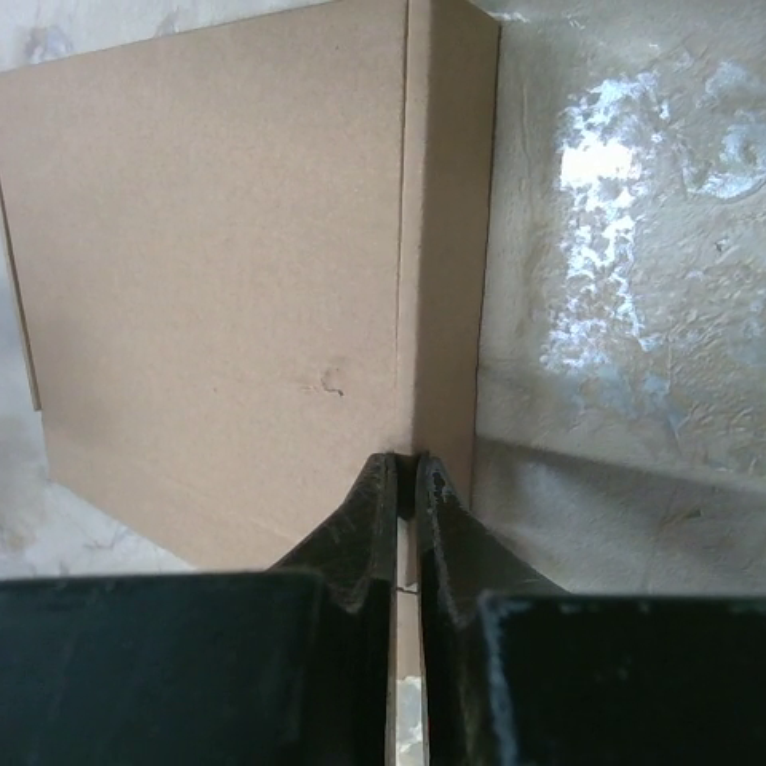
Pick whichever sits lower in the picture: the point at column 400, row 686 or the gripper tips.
the point at column 400, row 686
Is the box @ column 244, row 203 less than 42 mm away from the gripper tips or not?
no
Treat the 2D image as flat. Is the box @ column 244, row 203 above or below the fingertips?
above
